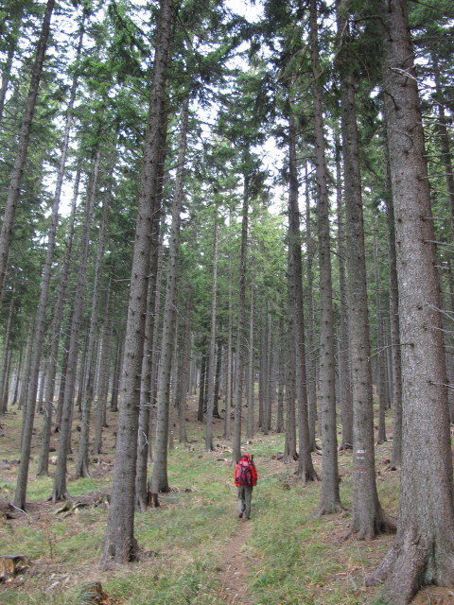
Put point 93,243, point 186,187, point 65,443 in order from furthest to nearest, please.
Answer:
1. point 93,243
2. point 186,187
3. point 65,443

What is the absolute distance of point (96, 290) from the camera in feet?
63.1

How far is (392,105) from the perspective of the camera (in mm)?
6109

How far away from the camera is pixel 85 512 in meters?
12.3

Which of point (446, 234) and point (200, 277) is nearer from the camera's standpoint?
point (446, 234)

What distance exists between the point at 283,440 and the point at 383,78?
86.1 feet

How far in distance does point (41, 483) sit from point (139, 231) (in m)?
14.0

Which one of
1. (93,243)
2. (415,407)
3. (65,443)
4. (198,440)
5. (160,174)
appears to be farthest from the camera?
(198,440)

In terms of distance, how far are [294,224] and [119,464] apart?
36.4 ft

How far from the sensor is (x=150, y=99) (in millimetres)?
8984

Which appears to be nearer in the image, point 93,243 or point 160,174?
point 160,174

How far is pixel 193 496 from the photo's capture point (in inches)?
529

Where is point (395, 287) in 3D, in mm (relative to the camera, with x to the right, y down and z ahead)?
(6576, -571, 15719)

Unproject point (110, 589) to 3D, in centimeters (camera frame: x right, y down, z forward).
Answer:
(-169, 416, 585)

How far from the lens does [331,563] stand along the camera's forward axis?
6.10 m

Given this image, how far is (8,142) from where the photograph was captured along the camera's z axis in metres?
20.1

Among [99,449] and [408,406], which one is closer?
[408,406]

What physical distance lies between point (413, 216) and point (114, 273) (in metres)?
20.9

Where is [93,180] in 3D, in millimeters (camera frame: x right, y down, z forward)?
(-5860, -5363, 17672)

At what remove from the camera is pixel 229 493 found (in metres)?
14.0

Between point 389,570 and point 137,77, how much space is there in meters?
11.1

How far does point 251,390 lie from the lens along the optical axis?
2881 centimetres

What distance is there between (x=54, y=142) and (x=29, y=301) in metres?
9.40
